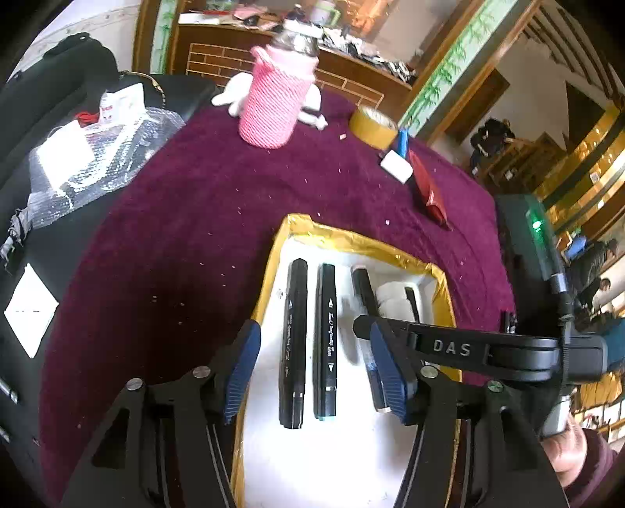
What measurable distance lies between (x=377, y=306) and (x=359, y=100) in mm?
1081

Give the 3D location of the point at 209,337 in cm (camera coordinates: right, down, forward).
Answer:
(-8.1, 5.6, 16.6)

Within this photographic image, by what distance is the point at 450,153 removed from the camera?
10.108 ft

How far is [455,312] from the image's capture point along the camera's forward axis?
0.941 ft

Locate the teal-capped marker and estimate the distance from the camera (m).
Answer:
(326,340), 0.185 m

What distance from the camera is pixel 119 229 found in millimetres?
171

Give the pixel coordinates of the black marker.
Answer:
[293,344]

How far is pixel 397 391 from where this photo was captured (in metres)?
0.07

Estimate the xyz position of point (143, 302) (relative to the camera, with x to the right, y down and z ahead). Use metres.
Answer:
(-0.137, 0.031, 0.156)

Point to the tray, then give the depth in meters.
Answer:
(351, 238), 0.213 meters

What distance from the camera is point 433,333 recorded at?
10.2cm

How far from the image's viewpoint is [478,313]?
0.31 meters

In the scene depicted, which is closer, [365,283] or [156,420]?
[156,420]

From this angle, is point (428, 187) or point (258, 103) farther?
point (428, 187)

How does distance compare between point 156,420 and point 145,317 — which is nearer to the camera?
point 156,420

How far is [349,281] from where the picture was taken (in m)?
0.23

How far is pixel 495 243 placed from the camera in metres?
0.47

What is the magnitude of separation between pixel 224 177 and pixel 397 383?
0.848 feet

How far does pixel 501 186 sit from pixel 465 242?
3272mm

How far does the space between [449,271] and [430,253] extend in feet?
0.15
